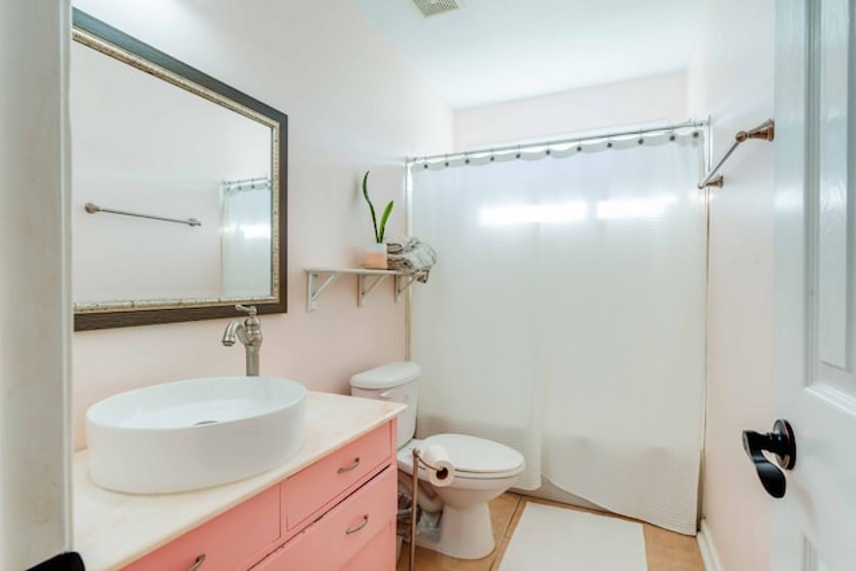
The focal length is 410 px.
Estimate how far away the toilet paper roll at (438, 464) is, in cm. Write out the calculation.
Opposite edges: (437, 445), (437, 486)
Physical size: about 15.6 cm
Size in pixels = 486 - 445 = 41 px
Distance from the camera = focal length * physical size / size in pixels = 410 * 15.6 / 41 = 156.0 cm
